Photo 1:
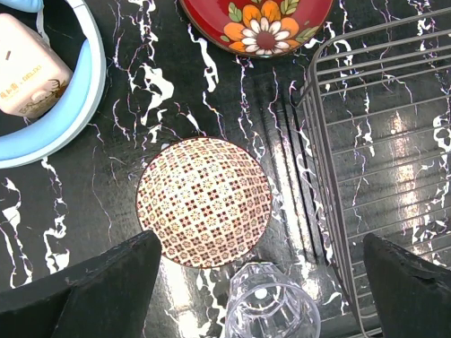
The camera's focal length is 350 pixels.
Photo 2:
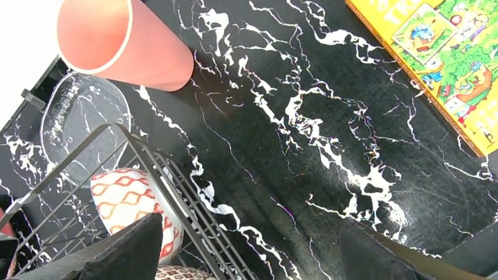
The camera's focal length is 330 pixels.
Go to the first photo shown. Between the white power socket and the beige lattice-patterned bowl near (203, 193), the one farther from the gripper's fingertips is the white power socket.
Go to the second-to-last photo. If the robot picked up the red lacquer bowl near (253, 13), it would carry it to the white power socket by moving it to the left in the frame.
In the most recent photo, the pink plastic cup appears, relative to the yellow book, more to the left.
